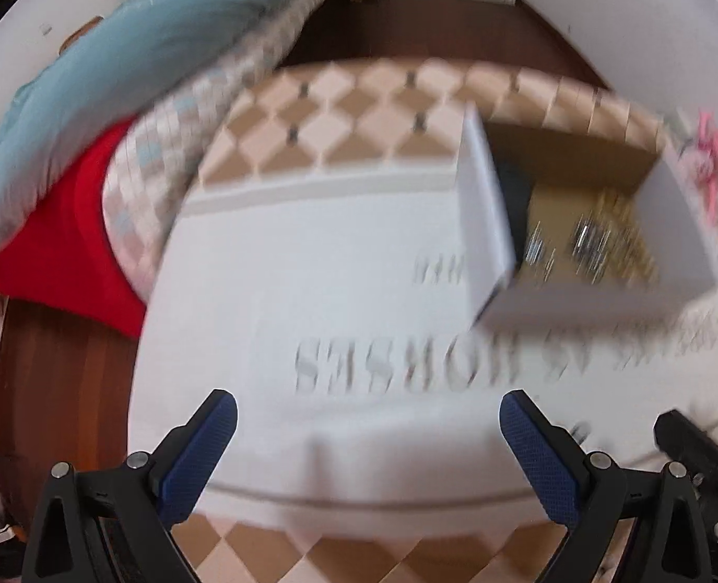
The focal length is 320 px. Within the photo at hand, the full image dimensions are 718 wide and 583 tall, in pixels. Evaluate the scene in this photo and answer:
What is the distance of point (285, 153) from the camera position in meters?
0.27

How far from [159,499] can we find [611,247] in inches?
11.82

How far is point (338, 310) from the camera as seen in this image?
210 mm

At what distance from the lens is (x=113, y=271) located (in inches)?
11.70

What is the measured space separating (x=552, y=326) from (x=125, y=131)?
475 mm

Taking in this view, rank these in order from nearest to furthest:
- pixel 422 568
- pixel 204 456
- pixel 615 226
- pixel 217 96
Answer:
pixel 204 456 → pixel 422 568 → pixel 615 226 → pixel 217 96

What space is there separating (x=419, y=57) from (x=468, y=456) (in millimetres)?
1391

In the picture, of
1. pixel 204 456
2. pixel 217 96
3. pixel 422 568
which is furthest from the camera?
pixel 217 96

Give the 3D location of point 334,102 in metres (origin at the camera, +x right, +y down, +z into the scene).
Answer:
(-0.026, -0.198, 0.293)

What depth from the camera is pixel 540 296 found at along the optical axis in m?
0.14

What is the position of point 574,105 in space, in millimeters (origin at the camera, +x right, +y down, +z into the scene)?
(248, -219, 262)

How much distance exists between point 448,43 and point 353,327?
1.50 metres

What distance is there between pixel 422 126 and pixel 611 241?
0.640ft

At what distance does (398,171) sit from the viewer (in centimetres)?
24.7

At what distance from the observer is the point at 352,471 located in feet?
0.56

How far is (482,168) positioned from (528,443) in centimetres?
13.4

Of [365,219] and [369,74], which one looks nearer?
[365,219]

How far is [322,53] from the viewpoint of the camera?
112.8 centimetres

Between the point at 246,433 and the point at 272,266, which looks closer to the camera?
the point at 246,433

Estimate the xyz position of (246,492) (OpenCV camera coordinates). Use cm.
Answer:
(-7.5, 13.1, 17.1)

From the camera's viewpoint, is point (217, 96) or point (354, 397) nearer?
point (354, 397)

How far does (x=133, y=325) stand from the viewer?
41.9 cm

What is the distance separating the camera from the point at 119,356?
69.7cm
